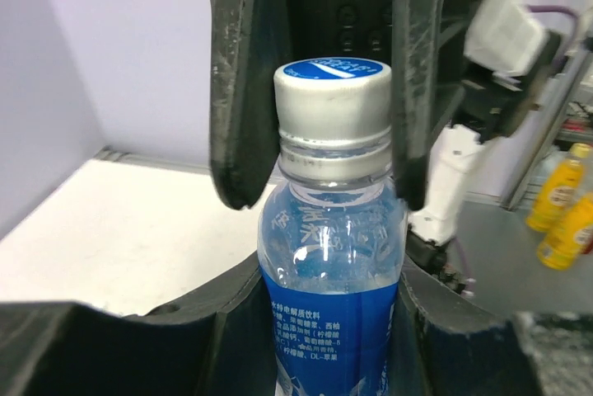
With only the camera's flash as light, would the bottle located at (558,187) receive more flash light than the white cap located at (330,90)? no
To centre the bottle located at (558,187) in the next shot, should the wrist yaw right or left? right
As the camera sees it, on which side, right or left, is the bottle located at (558,187) free to be touched without a sideways swipe also catching the white cap located at (330,90)? right
If a lamp at the camera lit two equally pale objects, which would get more light, the bottle located at (558,187) or the white cap located at (330,90)? the white cap
